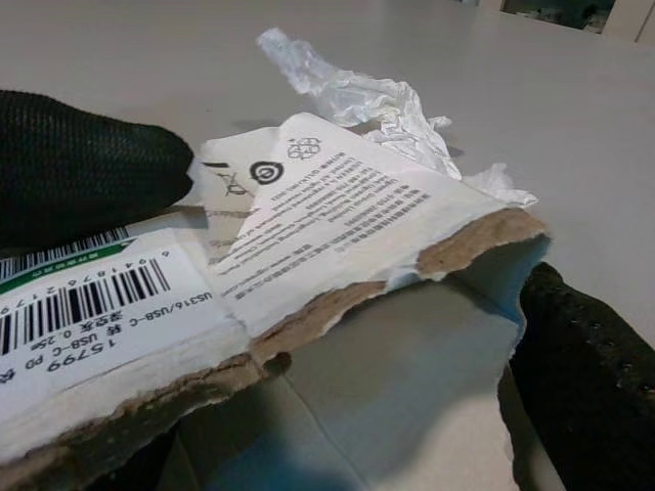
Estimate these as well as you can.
Distance of the surface at (302, 147) from the lens? roughly 121 millimeters
What's the z-distance of the surface at (180, 469) from the camera? roughly 75 millimeters
Tell me how far into the scene the surface at (381, 277) sits, measured from the camera. roughly 77 millimeters
